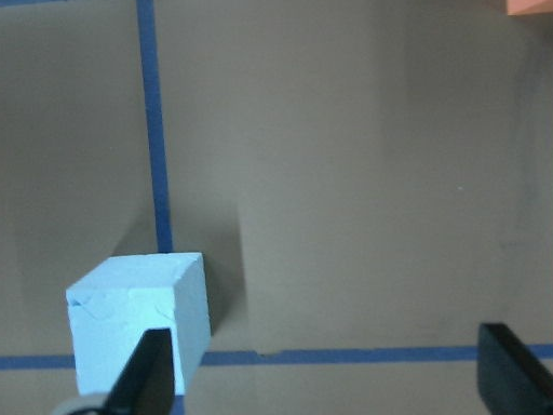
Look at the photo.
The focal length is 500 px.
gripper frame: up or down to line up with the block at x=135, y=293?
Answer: down
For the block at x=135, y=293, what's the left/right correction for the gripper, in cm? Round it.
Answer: left 9 cm
